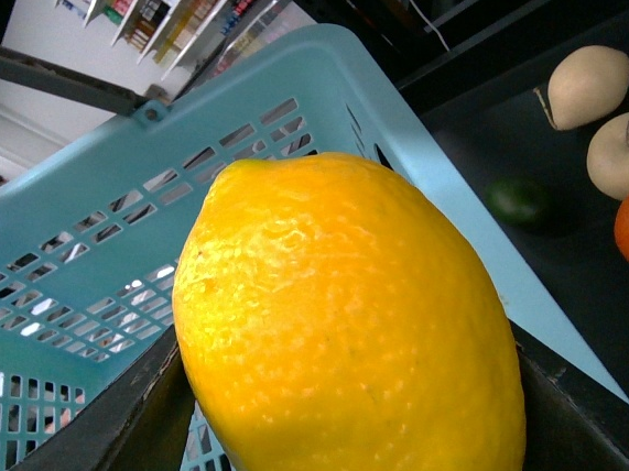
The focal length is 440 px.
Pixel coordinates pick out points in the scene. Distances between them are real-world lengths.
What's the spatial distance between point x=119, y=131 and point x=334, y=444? The estimated distance from point x=334, y=444 to point x=119, y=131 is 8.9 inches.
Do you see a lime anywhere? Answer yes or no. Yes.
